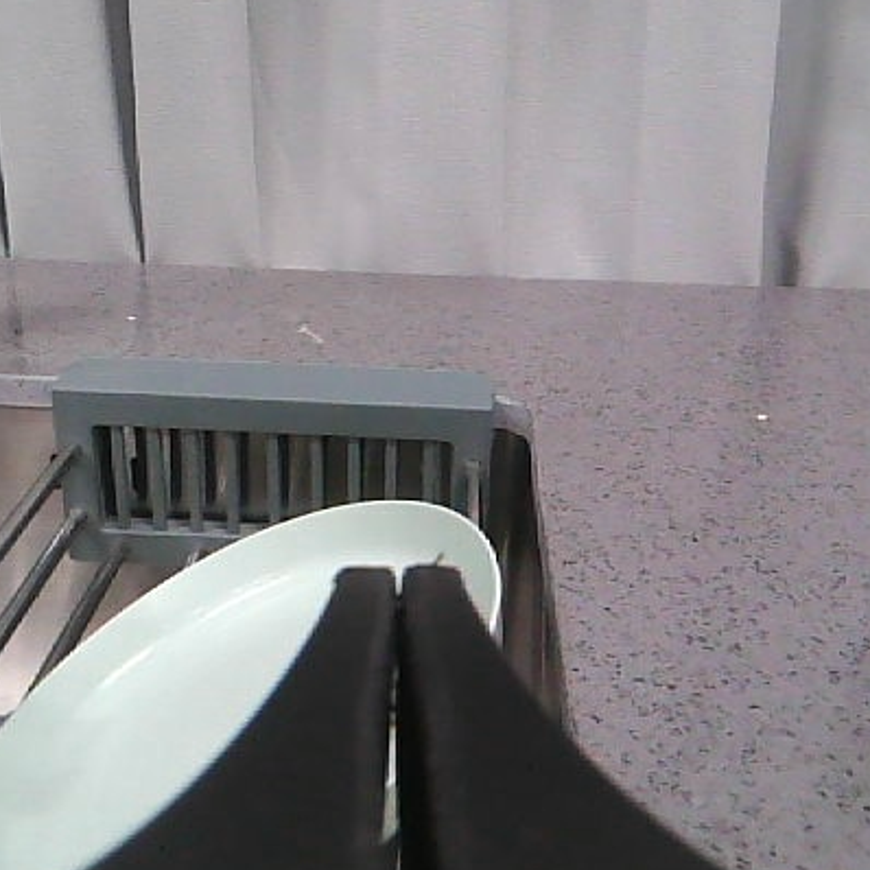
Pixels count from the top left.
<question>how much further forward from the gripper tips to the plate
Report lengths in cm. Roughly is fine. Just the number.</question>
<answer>20</answer>
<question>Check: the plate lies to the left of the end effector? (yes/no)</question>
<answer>yes</answer>
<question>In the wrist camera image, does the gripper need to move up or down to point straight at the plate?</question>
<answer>down</answer>
